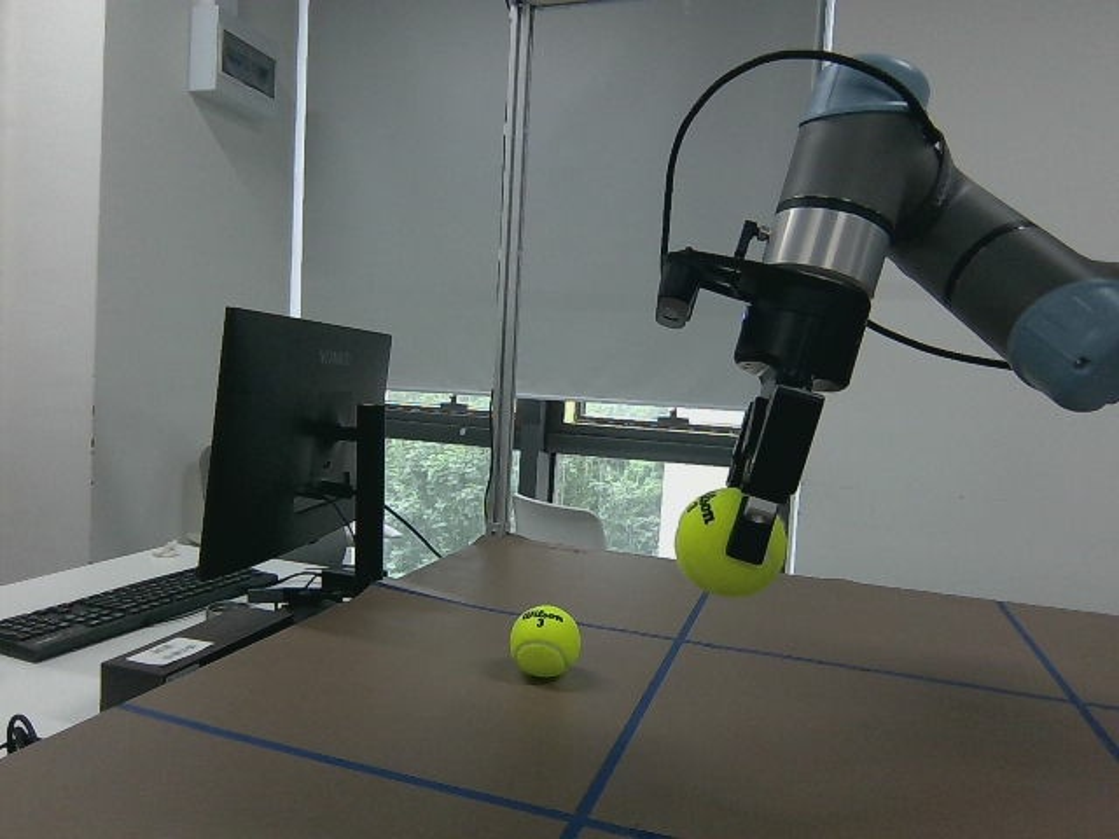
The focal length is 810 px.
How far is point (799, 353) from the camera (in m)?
0.492
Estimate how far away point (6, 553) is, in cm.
223.2
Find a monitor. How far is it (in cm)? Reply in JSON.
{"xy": [298, 446], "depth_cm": 109.5}
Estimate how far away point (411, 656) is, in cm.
82.1
